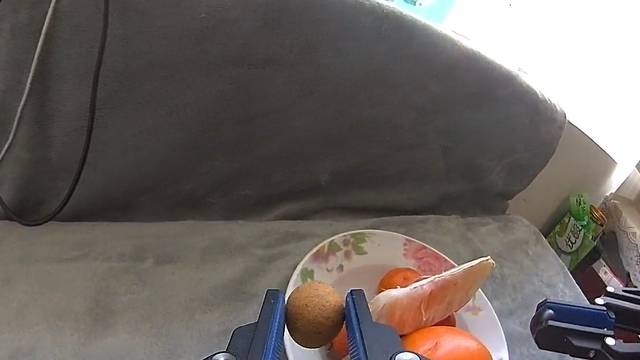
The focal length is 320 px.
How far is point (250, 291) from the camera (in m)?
0.22
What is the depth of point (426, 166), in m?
0.33
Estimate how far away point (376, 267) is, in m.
0.25
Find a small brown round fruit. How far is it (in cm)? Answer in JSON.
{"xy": [314, 306], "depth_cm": 11.9}
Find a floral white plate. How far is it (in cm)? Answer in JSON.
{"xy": [349, 261], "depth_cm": 24.1}
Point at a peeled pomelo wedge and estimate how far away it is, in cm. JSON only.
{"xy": [416, 306], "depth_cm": 17.4}
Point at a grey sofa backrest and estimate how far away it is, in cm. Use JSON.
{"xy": [258, 90], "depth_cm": 21.2}
